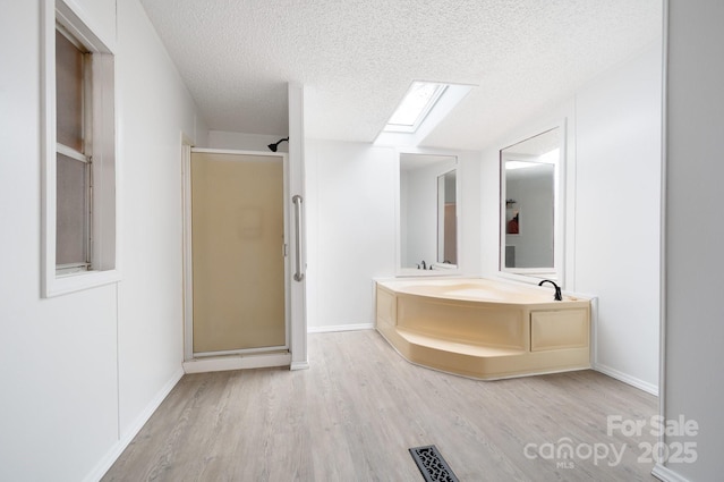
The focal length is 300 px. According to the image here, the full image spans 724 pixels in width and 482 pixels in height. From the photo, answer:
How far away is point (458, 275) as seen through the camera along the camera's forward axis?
412cm

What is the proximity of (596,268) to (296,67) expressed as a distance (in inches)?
117

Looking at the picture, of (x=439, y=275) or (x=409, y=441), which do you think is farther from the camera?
(x=439, y=275)

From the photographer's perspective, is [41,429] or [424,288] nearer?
[41,429]

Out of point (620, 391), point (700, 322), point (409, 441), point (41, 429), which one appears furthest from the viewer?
point (620, 391)

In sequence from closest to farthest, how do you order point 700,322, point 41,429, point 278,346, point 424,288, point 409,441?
point 41,429, point 700,322, point 409,441, point 278,346, point 424,288

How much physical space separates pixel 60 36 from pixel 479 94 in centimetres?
293

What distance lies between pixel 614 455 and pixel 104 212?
2.84 meters

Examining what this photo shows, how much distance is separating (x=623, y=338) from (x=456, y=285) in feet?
5.40

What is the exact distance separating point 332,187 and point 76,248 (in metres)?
2.65

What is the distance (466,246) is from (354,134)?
2097mm

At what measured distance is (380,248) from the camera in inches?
153

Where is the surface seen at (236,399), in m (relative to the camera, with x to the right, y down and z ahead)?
(-0.88, 1.10, 2.09)

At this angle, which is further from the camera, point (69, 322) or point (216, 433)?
point (216, 433)

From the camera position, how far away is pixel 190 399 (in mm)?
2085

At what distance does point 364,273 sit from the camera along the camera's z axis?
384 centimetres

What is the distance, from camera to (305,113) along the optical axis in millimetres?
3109

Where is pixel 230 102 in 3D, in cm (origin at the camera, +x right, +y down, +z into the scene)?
(-129, -135, 294)

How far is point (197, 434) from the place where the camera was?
1.68 m

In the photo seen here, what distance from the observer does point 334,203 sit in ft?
12.4

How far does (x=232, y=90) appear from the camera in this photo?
106 inches

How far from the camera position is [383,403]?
2.03 m

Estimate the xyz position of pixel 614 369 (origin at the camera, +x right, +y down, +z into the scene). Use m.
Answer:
(2.01, 1.02, 2.40)
